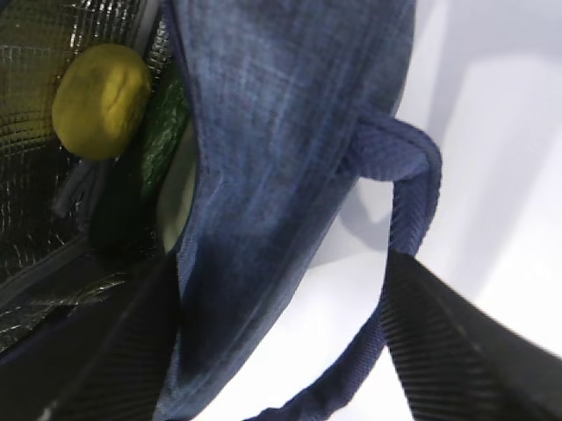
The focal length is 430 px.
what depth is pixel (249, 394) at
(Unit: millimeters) 290 mm.
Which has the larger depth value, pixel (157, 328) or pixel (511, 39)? Pixel (511, 39).
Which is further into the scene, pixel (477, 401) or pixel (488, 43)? Pixel (488, 43).
